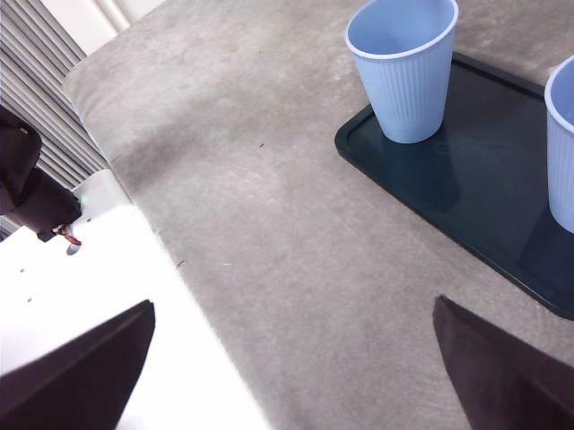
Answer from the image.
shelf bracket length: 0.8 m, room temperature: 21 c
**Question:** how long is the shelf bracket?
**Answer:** 0.8 m

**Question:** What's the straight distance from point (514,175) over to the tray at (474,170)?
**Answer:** 2.9 centimeters.

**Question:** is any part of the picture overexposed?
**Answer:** yes, the white area at the lower left is very bright and washed out.

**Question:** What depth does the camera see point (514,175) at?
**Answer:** 32.5 centimeters.

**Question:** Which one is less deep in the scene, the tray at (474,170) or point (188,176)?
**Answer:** The tray at (474,170).

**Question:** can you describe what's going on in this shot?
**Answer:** two light blue ribbed cups stand on a dark tray at the upper right, on a mottled grey surface. a bright white area and a black object are on the left, and two dark blurry shapes, probably the gripper's fingers, poke in at the bottom corners.

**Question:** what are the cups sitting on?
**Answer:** they're sitting on a dark tray.

